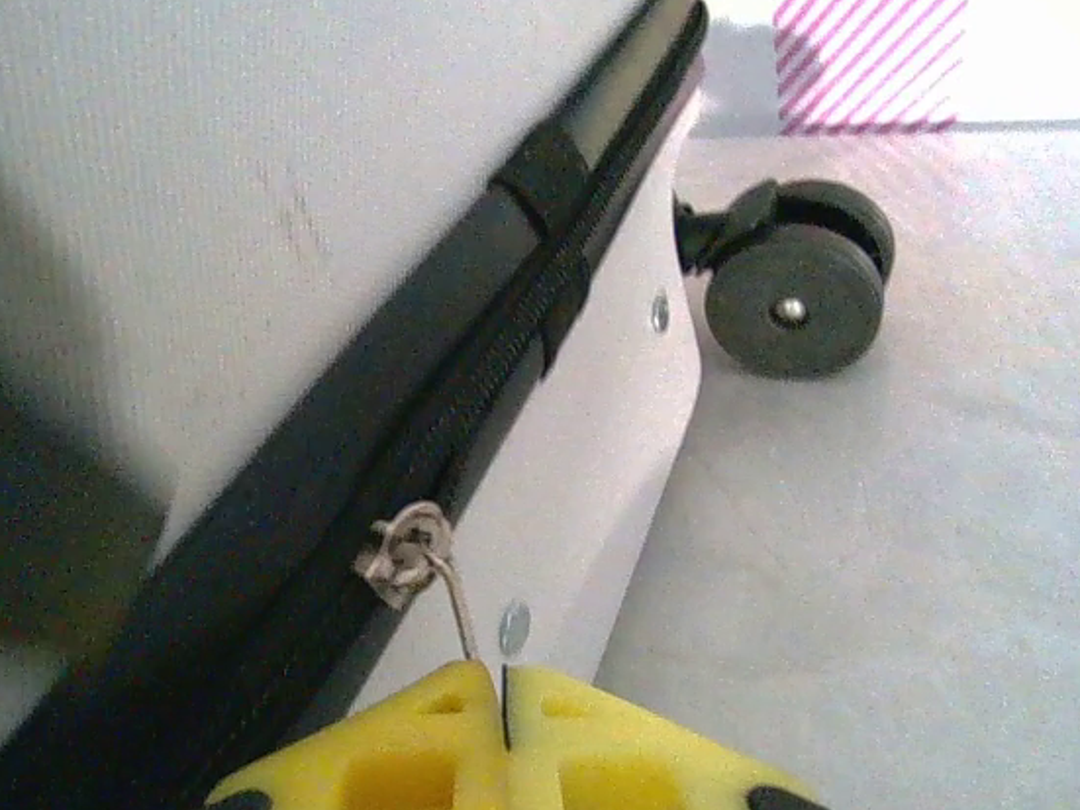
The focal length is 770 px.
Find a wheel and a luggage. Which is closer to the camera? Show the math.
Wheel: at (794, 303), depth ≈ 25.7 cm
Luggage: at (285, 242), depth ≈ 9.7 cm
Comparison: 9.7 < 25.7
Closer: luggage
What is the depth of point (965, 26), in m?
0.34
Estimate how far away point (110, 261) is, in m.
0.08
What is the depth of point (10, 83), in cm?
7.2
